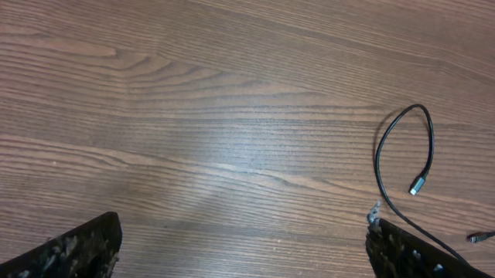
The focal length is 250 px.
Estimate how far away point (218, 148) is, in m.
0.31
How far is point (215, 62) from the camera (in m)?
0.33
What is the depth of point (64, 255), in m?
0.07
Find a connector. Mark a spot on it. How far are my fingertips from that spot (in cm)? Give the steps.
Where the fingertips would meet: at (245, 228), depth ≈ 9.5 cm
Connector: at (420, 180), depth ≈ 36.1 cm
Ahead = object depth − fingertip depth = 36.1 − 9.5 = 26.6 cm
Right of the fingertips ≈ 25.0 cm
Down from the fingertips ≈ 2.6 cm
Distance = √(ahead² + right² + down²) = √(26.6² + 25.0² + 2.6²) = 36.6 cm
